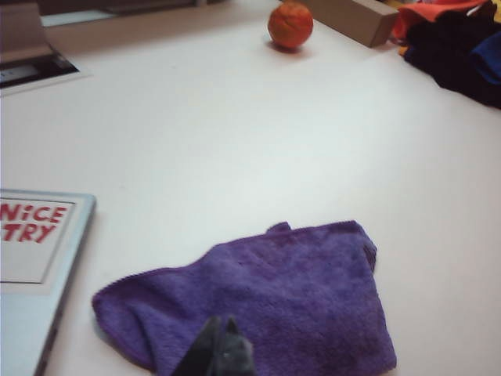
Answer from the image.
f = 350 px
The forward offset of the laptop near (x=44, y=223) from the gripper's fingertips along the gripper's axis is 166 mm.
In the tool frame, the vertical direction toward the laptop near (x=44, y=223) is down.
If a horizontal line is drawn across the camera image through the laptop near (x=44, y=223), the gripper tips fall below it.
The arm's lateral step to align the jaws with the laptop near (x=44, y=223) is 159 mm to the left.
